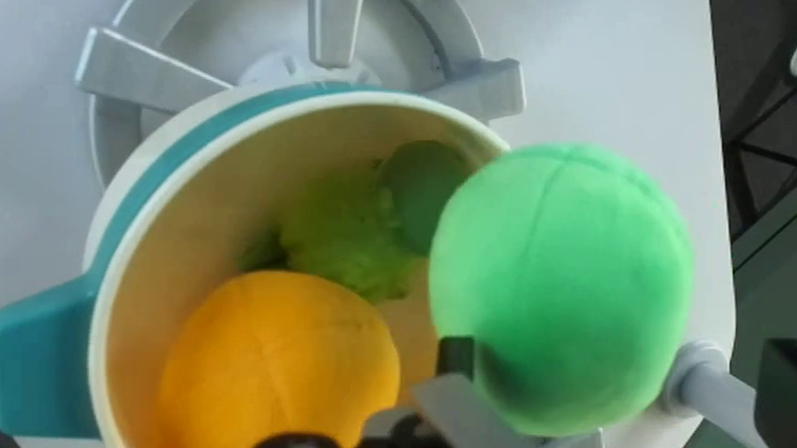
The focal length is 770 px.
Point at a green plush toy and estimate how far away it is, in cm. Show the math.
Position in the image: (563, 249)
Edge pixels: (561, 145), (561, 434)
Apparent size = 434 - 145 = 289 px
Real size: about 6.2 cm
Distance = focal length * real size / apparent size = 770 * 6.2 / 289 = 16.5 cm
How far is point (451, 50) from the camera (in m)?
0.26
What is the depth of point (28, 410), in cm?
16.5
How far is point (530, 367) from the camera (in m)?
0.16
